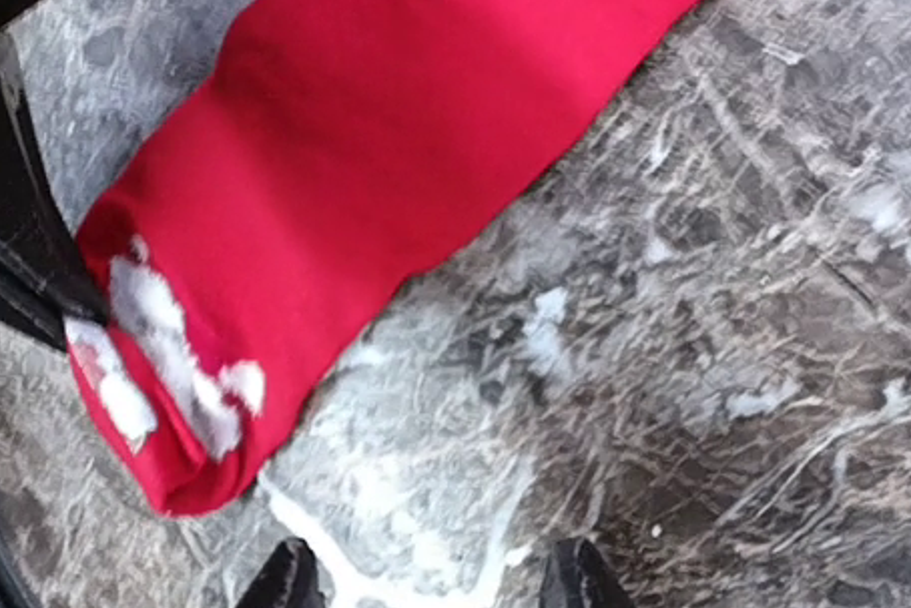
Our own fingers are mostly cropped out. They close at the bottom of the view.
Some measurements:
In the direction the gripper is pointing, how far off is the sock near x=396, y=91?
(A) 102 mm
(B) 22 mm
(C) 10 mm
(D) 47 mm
(A) 102 mm
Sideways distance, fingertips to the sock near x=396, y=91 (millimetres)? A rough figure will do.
9 mm to the left.
